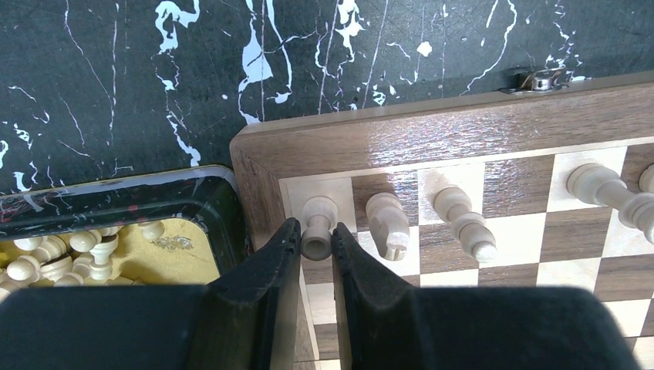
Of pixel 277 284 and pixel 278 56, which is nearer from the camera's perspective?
pixel 277 284

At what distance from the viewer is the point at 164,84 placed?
0.165 metres

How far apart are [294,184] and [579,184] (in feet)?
0.419

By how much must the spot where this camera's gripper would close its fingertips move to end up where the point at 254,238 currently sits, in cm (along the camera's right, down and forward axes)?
(-3.2, 0.8, 2.0)

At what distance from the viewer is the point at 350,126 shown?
146mm

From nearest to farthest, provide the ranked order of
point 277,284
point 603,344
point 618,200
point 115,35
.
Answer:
point 603,344 → point 277,284 → point 618,200 → point 115,35

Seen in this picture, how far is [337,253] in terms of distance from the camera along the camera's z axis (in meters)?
0.108

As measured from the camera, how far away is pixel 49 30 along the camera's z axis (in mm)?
156

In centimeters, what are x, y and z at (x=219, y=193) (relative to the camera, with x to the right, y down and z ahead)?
(-4.7, 0.2, 15.5)

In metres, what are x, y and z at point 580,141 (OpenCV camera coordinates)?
(0.114, -0.021, 0.145)

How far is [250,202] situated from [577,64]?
0.168 meters

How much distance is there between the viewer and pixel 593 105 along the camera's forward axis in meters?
0.139

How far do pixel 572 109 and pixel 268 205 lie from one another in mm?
140

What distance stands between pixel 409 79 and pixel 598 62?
88mm

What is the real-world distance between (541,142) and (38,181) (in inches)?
10.34

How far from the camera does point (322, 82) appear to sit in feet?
0.531

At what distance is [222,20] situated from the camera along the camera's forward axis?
0.499 feet

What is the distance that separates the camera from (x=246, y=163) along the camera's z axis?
0.504 feet

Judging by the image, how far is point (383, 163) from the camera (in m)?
0.152

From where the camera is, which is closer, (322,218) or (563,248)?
(322,218)

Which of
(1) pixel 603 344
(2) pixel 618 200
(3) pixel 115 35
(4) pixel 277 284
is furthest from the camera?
(3) pixel 115 35

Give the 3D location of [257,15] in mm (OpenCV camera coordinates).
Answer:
(-29, -78, 151)

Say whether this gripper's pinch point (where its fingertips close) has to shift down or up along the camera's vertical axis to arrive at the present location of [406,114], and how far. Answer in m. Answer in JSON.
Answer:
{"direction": "up", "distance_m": 0.050}

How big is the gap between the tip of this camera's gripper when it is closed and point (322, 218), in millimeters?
7

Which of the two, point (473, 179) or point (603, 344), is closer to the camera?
point (603, 344)

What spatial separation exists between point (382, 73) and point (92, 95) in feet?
0.477

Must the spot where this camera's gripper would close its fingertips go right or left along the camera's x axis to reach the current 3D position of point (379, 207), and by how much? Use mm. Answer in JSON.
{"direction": "right", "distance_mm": 28}
